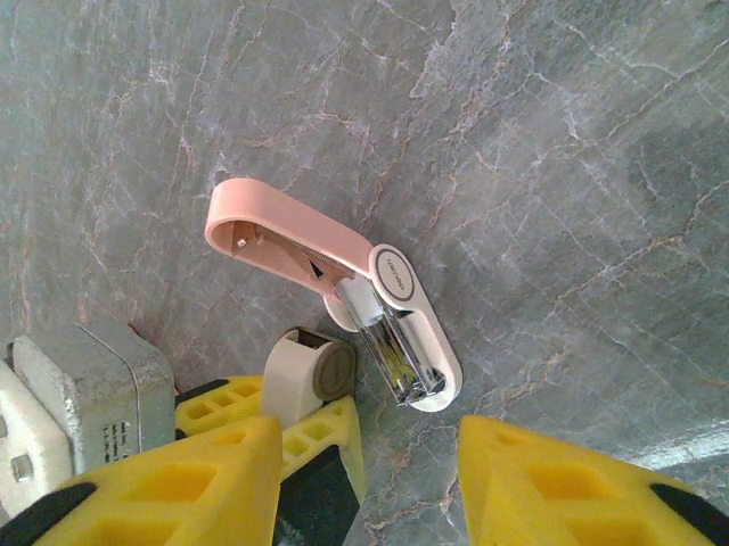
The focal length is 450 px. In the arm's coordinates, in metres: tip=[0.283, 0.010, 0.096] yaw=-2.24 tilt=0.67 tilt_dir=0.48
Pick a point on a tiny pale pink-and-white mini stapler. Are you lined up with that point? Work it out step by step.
Tiny pale pink-and-white mini stapler: at (236, 226)
Where the gripper would land, going straight down: (505, 331)
Offset right in the picture: about -0.062 m
Offset up in the picture: about 0.039 m
Picture right, in the arm's axes = (cos(yaw), sin(yaw)) = (cos(-2.24), sin(-2.24)) = (-0.620, -0.784)
Picture up, in the arm's axes = (-sin(yaw), cos(yaw)) = (0.784, -0.620)
Move = offset right * picture right + offset up * picture up = -0.062 * (-0.620, -0.784) + 0.039 * (0.784, -0.620) = (0.069, 0.024) m
New position = tip + move = (0.283, 0.010) + (0.069, 0.024) = (0.352, 0.034) m
Length of the move = sqrt(0.069^2 + 0.024^2) = 0.073 m
Lined up (within 0.02 m)? 0.073 >= 0.02, so no
